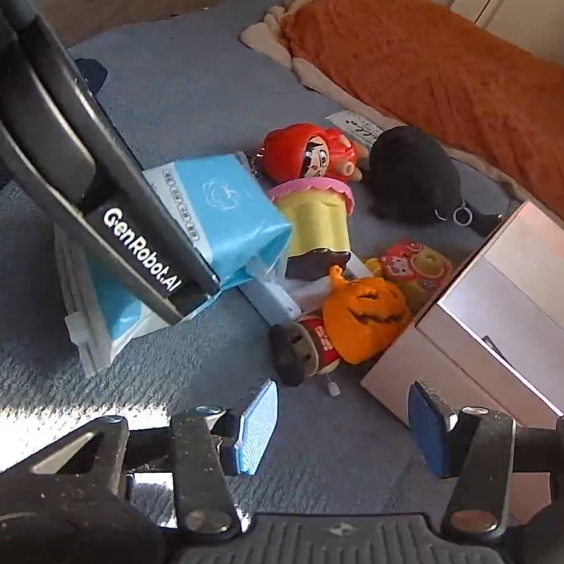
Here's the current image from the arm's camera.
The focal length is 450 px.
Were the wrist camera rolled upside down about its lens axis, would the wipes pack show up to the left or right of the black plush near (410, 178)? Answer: right
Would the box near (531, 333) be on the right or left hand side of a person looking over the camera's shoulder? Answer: right
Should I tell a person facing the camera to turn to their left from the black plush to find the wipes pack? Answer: no
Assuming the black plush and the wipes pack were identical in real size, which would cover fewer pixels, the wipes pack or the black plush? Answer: the black plush
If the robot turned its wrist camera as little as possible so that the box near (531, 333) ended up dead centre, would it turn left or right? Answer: right
